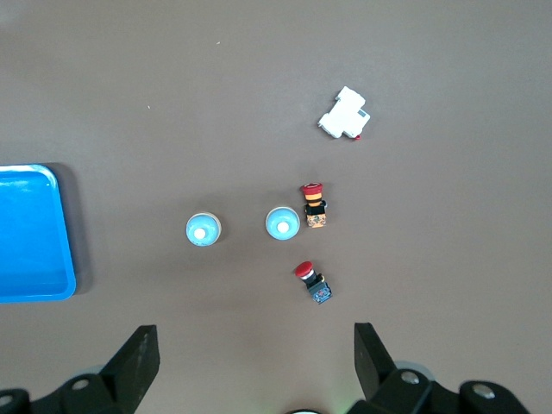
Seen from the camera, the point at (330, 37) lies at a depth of 57 cm.
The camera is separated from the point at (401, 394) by 10 cm.
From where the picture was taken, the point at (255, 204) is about 63 cm away.
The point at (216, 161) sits 62 cm from the camera.
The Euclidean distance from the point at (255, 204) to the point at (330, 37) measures 32 cm.
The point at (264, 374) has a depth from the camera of 70 cm.
